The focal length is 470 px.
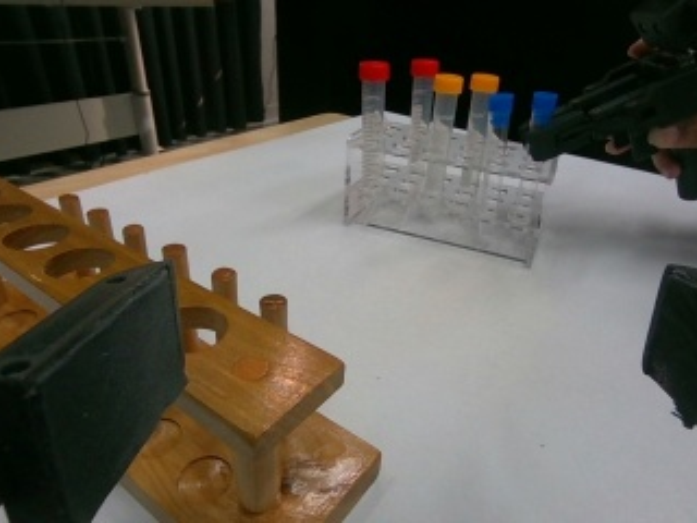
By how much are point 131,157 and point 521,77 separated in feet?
5.88

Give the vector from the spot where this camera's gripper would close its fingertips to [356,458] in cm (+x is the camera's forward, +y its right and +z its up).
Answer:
(7.4, -1.2, -7.1)

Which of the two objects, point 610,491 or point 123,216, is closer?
point 610,491

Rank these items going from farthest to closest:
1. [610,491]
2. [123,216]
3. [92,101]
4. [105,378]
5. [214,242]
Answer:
[92,101] > [123,216] > [214,242] > [610,491] > [105,378]

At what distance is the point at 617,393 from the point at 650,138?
0.19 meters

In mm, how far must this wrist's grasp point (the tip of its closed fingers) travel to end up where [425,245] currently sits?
265

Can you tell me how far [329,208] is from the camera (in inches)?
16.67

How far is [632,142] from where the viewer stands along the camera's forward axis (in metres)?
0.32

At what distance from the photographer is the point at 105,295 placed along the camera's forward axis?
72 millimetres

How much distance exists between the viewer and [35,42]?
1774 millimetres

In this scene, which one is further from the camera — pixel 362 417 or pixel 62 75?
pixel 62 75

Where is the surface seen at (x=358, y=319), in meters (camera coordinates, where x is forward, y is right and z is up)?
(0.288, 0.006, -0.035)

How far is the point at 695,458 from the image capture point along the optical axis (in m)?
0.21

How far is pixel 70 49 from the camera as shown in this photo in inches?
73.55

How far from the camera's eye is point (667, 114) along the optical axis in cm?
29.4

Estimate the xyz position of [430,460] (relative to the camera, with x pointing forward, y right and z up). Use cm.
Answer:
(20.3, 3.6, -8.6)

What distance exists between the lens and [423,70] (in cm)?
36.8

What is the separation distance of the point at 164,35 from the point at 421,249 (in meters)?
2.24

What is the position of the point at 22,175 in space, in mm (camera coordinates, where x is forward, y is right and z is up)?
(1980, -1340, 355)

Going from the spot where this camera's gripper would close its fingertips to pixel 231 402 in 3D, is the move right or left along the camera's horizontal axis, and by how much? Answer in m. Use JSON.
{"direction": "left", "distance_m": 0.043}

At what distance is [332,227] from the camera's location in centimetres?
39.3

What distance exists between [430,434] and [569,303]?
0.15 meters

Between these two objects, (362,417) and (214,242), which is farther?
(214,242)

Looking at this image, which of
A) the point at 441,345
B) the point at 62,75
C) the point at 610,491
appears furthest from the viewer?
the point at 62,75

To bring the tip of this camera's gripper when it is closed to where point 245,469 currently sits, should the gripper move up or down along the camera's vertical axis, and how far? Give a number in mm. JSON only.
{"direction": "down", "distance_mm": 54}

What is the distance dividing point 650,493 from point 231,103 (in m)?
2.69

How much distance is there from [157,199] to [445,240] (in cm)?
25.5
